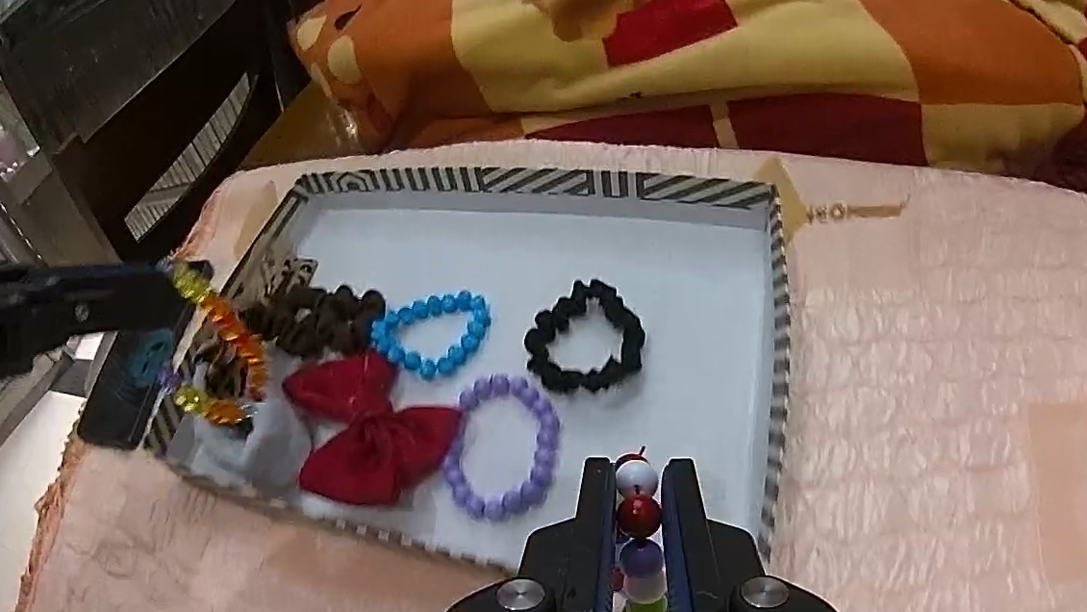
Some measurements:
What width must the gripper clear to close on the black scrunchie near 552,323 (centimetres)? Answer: around 6 centimetres
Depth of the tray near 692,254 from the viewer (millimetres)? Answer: around 340 millimetres
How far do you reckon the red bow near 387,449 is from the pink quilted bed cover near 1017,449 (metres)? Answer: around 0.31 metres
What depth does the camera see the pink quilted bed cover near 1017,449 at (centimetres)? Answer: around 25 centimetres
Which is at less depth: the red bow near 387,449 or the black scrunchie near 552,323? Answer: the red bow
